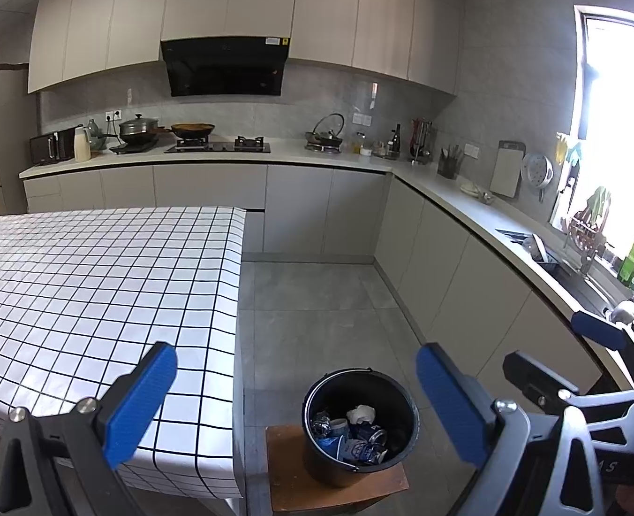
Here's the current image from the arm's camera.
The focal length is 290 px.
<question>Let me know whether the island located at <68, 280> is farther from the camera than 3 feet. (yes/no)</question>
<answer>no</answer>
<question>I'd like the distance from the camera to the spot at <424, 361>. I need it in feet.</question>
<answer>0.3 feet or so.</answer>
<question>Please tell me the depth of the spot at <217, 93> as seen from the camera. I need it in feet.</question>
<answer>Roughly 5.9 feet.</answer>
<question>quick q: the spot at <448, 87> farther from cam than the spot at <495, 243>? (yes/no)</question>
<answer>yes</answer>
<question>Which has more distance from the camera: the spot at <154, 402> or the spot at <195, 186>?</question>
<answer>The spot at <195, 186>, it's more distant.</answer>
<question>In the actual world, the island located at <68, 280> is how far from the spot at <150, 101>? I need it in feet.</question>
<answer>It comes to 6.8 feet.</answer>
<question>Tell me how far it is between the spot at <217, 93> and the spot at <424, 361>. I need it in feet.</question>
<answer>Just about 7.4 feet.</answer>
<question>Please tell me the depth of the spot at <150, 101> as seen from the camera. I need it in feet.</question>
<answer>Maybe 5.7 feet.</answer>
